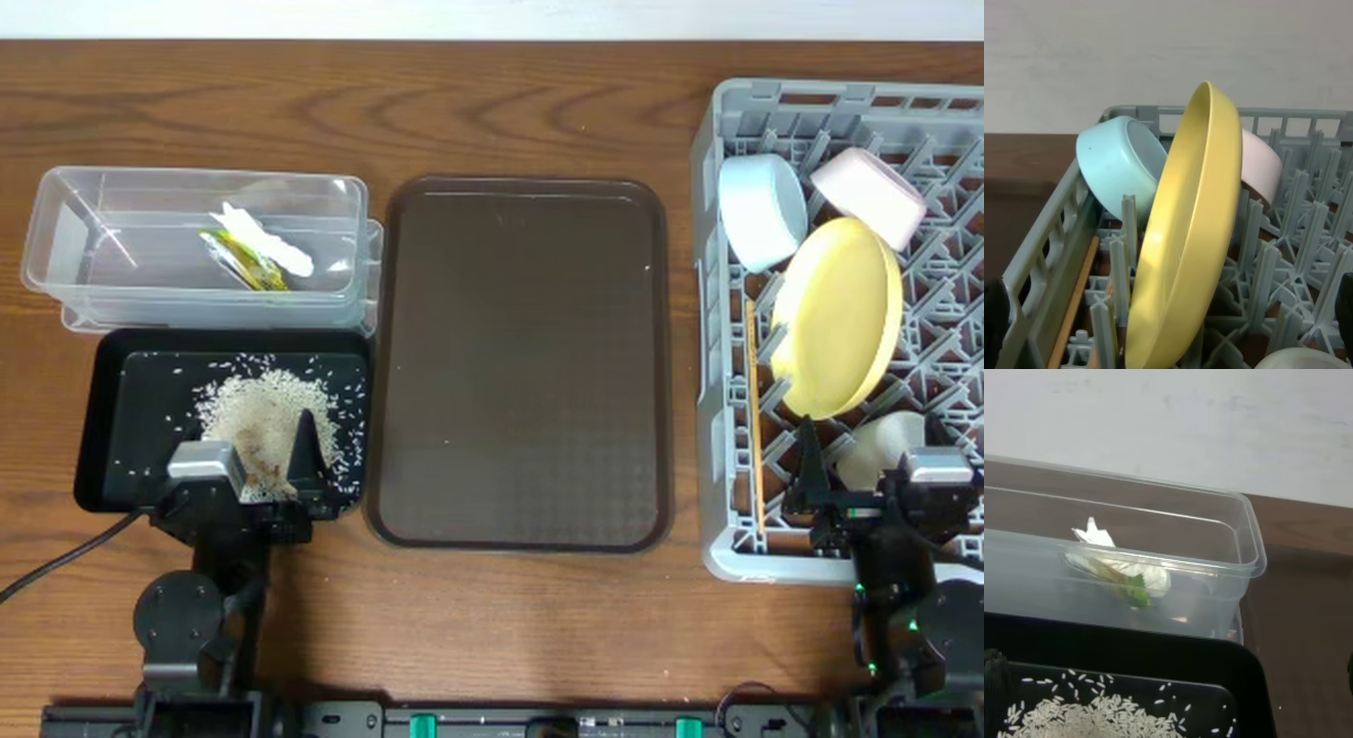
### How far in front of the end effector tip, along its axis, is the black tray located at x=1043, y=638? (in millimeters) A rough figure will do. Spell it out.
One hundred thirty-five millimetres.

### How far laterally do the gripper fingers have to travel to be aligned with the black tray located at x=1043, y=638? (in millimeters) A rough figure will do. Spell it out.
Left by ninety-nine millimetres.

